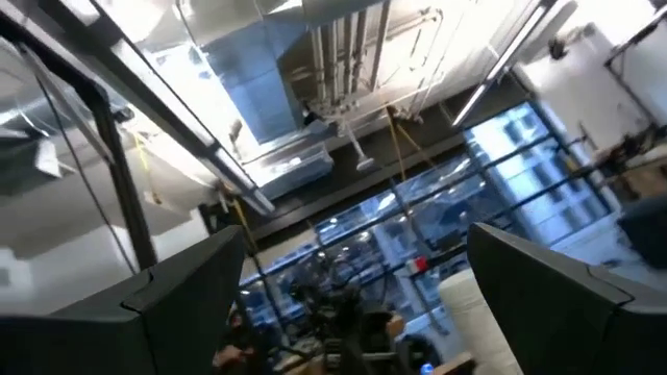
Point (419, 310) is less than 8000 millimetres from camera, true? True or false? True.
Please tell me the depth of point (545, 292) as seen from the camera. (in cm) It's roughly 7.5 centimetres from the lens.
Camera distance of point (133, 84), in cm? I'd say 148.4 centimetres.
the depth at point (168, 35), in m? The depth is 1.918 metres.
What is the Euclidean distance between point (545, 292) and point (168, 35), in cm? Looks like 226.4 centimetres.
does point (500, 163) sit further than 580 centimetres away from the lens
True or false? False.
